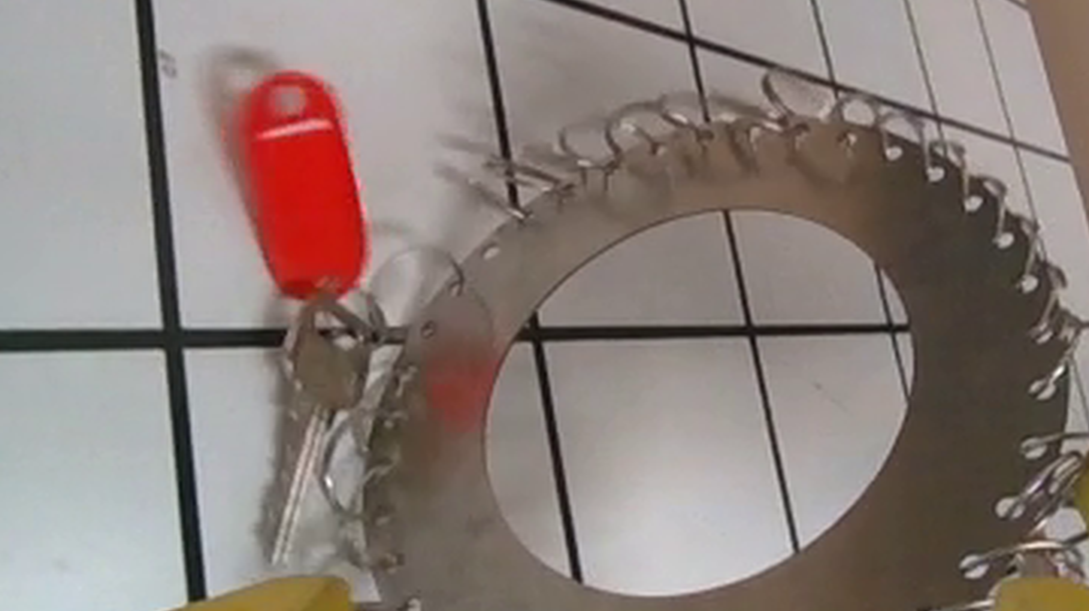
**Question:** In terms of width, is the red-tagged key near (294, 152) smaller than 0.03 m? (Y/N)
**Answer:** Y.

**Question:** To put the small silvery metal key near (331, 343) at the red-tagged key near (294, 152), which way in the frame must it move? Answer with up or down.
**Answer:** Up.

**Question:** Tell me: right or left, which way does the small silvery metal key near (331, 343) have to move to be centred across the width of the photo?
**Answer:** Right.

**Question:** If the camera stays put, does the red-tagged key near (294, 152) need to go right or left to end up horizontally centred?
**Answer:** Right.

